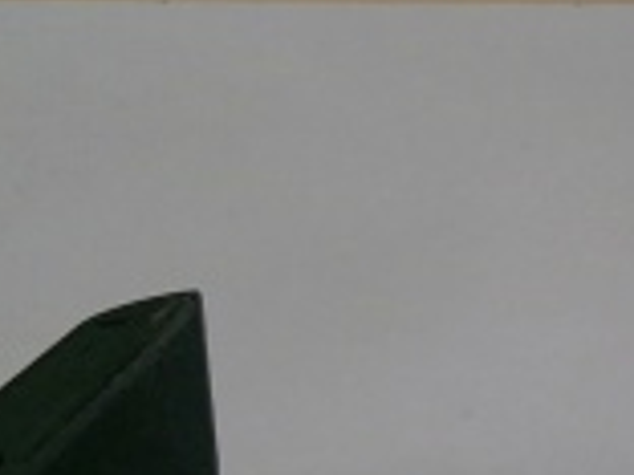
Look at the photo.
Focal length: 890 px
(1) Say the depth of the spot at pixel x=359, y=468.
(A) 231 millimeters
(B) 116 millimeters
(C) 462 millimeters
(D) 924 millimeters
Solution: (A)
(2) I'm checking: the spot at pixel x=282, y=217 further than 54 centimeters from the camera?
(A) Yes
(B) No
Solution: (B)
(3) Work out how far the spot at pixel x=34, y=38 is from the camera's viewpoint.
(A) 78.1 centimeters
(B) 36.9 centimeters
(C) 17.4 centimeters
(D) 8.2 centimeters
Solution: (B)
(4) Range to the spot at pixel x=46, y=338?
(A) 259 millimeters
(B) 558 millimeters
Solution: (A)
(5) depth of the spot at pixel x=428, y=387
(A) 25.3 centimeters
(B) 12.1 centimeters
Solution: (A)
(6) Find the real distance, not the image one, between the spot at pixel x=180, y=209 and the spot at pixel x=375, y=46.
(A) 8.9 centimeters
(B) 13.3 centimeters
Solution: (B)
